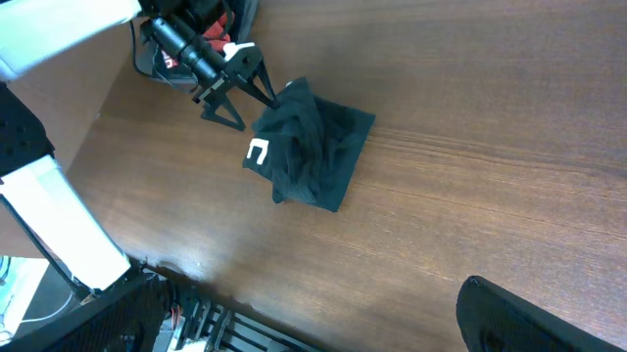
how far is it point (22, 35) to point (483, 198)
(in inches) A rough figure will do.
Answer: 23 inches
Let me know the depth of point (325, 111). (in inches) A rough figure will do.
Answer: 23 inches
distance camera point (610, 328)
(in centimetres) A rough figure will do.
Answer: 35 centimetres
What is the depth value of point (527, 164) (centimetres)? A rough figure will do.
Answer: 44 centimetres
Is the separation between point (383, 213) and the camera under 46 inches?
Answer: yes
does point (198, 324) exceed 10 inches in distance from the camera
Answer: yes
